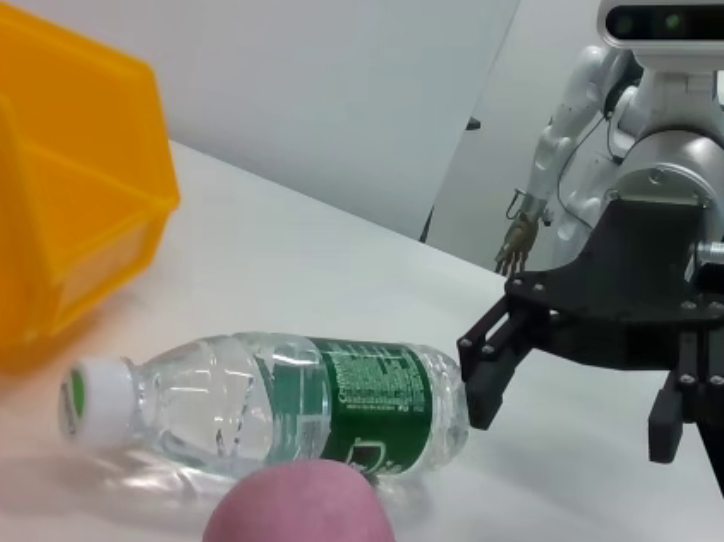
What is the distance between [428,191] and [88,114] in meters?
0.38

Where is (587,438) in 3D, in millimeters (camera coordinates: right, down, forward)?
(131, 98, 607)

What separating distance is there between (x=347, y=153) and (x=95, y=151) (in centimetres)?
34.3

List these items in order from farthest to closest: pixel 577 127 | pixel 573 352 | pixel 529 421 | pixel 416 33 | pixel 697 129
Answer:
1. pixel 577 127
2. pixel 416 33
3. pixel 529 421
4. pixel 697 129
5. pixel 573 352

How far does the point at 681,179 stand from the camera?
446mm

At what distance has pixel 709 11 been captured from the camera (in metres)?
0.41

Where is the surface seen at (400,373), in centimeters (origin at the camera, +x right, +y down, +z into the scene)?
(1.7, 4.4, 45.0)

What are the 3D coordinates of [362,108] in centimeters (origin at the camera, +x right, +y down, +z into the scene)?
(0.1, -13.0, 83.3)

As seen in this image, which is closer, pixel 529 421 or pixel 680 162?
pixel 680 162

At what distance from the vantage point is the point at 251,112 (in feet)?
2.76

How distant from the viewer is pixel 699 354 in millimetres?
365

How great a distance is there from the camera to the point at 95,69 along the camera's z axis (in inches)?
20.29

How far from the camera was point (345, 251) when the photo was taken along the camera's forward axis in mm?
742

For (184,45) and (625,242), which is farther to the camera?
(184,45)

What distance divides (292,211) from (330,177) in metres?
0.09

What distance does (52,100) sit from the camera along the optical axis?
0.52 metres

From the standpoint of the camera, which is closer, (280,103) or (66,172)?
(66,172)

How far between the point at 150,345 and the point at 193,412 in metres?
0.12

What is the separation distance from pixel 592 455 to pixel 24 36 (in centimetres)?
37.2

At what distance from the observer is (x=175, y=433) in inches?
15.73

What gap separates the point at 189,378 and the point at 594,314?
0.15 meters

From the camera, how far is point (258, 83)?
834 mm

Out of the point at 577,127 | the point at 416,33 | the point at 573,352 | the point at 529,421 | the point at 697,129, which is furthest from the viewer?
the point at 577,127
